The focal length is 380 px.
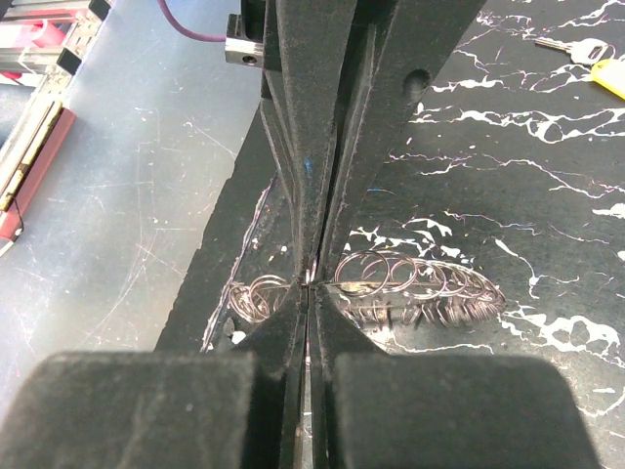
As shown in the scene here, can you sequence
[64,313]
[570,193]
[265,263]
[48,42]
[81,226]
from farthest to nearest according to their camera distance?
[48,42]
[81,226]
[64,313]
[265,263]
[570,193]

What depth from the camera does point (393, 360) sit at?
0.110 ft

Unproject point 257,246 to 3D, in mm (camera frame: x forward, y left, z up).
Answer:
(372, 54, -8)

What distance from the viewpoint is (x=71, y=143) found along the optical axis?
546mm

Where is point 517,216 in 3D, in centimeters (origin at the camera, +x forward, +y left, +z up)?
(29.1, -15.6, 1.7)

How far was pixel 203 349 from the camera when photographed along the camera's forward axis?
0.354 meters

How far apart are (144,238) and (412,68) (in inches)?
15.55

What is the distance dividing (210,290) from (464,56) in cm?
32.7

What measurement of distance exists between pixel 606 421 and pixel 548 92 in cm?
24.7

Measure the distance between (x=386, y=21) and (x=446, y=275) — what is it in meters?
0.232

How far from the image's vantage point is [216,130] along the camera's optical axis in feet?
1.453

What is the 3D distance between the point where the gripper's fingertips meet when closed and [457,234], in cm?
19.5

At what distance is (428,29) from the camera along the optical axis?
96 mm

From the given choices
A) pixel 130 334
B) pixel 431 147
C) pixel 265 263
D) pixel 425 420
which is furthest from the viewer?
pixel 130 334

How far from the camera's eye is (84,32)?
2.098ft

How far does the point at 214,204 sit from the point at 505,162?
280 millimetres

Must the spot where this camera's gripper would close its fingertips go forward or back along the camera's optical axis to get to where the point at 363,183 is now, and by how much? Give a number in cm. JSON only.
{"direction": "back", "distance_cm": 2.4}

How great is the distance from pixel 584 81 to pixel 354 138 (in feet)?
0.969

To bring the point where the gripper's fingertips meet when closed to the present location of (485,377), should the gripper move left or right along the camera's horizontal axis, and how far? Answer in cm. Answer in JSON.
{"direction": "right", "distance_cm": 1.6}

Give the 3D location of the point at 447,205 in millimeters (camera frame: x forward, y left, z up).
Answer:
(314, -111, 27)

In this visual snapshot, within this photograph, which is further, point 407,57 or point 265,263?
point 265,263

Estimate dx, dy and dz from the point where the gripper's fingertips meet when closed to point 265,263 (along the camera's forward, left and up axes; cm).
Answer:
(21.5, 4.4, -0.4)

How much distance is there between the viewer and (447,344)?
281mm

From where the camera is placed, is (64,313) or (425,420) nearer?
(425,420)

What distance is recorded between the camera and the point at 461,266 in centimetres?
29.3

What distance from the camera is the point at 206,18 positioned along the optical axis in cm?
52.3

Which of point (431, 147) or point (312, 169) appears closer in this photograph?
point (312, 169)
